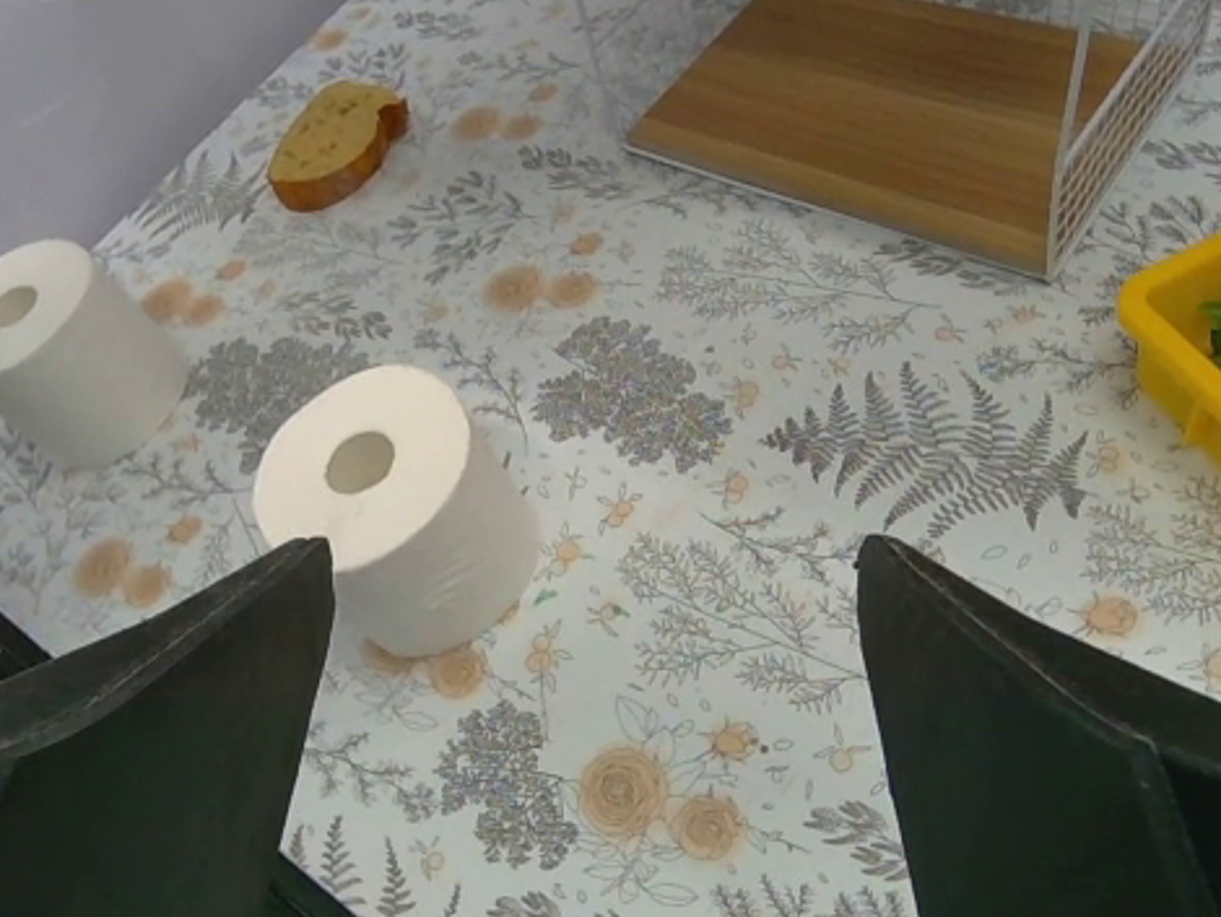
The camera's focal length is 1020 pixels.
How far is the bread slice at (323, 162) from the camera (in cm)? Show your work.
True size ≈ 11.8 cm
Opposite edges: (289, 208), (381, 86)
Size in the image = √((381 - 289)² + (208 - 86)²) = 153 px
Depth = focal length × true size / size in the image = 1020 × 11.8 / 153 = 78.7 cm
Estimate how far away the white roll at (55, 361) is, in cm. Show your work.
True size ≈ 10.0 cm
Opposite edges: (3, 414), (123, 294)
Size in the image = √((123 - 3)² + (414 - 294)²) = 170 px
Depth = focal length × true size / size in the image = 1020 × 10.0 / 170 = 60.0 cm
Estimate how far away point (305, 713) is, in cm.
13.6
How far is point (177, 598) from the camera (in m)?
0.585
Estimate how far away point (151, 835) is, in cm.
9.0
